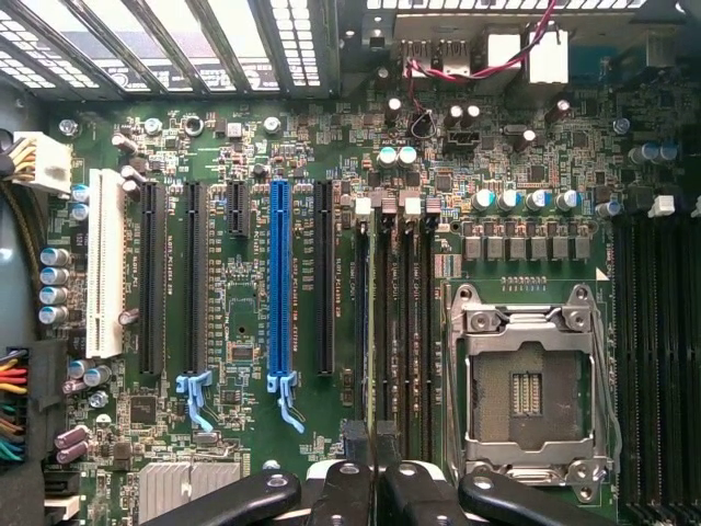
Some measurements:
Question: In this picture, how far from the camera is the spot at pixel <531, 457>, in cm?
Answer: It's about 20.1 cm away.

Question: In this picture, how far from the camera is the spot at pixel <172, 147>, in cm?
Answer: It's about 21.1 cm away.

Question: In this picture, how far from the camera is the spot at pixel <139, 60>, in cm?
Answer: It's about 17.9 cm away.

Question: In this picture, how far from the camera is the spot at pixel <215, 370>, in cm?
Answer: It's about 20.7 cm away.

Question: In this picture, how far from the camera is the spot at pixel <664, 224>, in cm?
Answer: It's about 20.2 cm away.

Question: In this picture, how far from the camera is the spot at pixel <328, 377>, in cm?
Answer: It's about 20.7 cm away.

